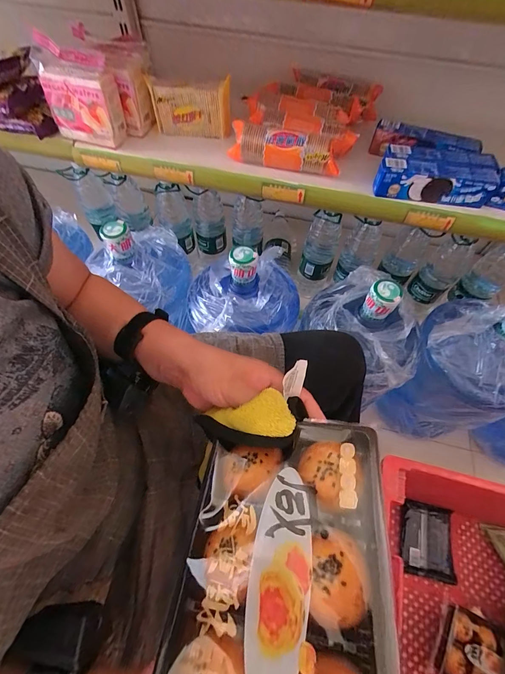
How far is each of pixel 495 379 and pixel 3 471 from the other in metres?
0.753

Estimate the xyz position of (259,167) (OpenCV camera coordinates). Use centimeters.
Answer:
(1.6, -36.0, 65.4)

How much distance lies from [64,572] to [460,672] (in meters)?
0.835

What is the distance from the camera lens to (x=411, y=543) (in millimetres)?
774

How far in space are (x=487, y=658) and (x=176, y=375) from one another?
0.915m

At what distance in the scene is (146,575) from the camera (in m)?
0.312

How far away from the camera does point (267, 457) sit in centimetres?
26.1

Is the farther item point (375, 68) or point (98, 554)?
point (375, 68)

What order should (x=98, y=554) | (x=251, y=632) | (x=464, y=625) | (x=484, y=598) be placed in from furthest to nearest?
1. (x=484, y=598)
2. (x=464, y=625)
3. (x=98, y=554)
4. (x=251, y=632)

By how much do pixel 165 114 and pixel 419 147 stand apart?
534mm

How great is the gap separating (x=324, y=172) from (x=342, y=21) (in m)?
0.254

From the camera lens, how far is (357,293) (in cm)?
66.4

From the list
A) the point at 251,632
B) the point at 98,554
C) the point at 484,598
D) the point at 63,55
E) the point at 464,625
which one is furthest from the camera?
the point at 484,598

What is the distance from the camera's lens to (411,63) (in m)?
0.675

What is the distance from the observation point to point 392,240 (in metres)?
0.777

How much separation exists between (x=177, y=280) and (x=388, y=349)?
493 millimetres

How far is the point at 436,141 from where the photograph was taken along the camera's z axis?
62.4 centimetres

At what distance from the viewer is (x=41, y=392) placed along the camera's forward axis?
0.221m

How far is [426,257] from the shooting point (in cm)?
77.1

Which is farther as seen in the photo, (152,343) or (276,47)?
(276,47)

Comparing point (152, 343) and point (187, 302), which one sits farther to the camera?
point (187, 302)

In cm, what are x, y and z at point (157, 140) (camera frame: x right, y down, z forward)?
(-21.3, -44.2, 69.2)

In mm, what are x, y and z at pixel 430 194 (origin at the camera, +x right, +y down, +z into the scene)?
(352, -283, 608)
